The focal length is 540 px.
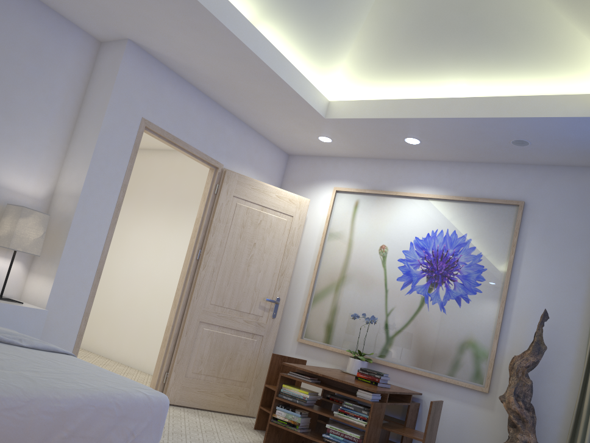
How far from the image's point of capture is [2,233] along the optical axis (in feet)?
10.9

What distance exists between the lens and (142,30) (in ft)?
11.8

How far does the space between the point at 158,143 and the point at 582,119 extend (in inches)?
175

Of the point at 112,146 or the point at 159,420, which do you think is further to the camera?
the point at 112,146

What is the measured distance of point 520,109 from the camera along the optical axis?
3506mm

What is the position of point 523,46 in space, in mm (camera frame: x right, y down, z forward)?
(1432, -1093, 3438)

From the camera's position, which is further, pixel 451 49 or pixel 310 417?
pixel 310 417

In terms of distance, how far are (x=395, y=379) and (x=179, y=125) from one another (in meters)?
2.63

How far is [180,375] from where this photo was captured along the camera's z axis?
4.37 metres

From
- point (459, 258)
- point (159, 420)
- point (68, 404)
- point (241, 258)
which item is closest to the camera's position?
point (68, 404)

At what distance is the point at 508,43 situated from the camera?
3469 millimetres

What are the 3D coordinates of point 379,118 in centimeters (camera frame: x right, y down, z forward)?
(63, -76, 406)

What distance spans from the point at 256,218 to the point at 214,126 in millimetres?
860

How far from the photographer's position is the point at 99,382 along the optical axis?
6.40ft

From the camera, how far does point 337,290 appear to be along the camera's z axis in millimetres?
4751

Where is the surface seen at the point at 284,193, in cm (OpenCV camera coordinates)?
(-10, -25, 489)

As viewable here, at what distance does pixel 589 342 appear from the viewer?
3.55m

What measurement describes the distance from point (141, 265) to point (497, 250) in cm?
390

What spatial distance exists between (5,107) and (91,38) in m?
0.83

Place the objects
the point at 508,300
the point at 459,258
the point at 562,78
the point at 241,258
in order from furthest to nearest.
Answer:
1. the point at 241,258
2. the point at 459,258
3. the point at 508,300
4. the point at 562,78

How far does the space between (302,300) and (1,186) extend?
2607 millimetres

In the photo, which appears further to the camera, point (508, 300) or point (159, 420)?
point (508, 300)

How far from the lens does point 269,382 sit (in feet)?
14.1
